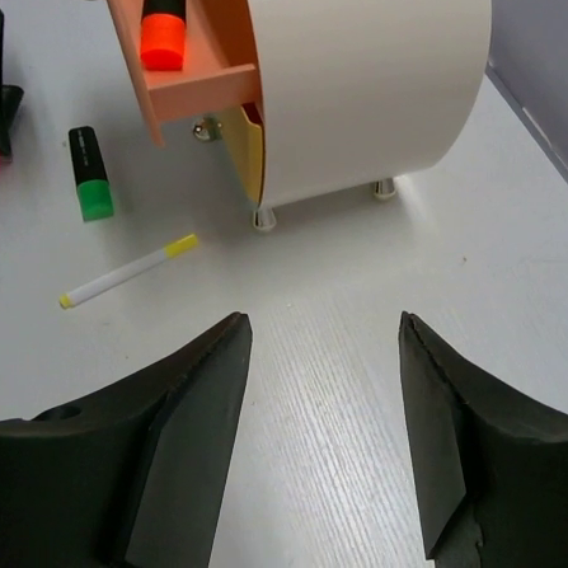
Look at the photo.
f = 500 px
Does the hand's line of travel pass the orange highlighter seen at (163, 15) at a distance of 50 millimeters or less?
Answer: no
How far away from the viewer does the orange highlighter seen at (163, 15) sit (millimetres)? A rough figure will do.
Answer: 311 millimeters
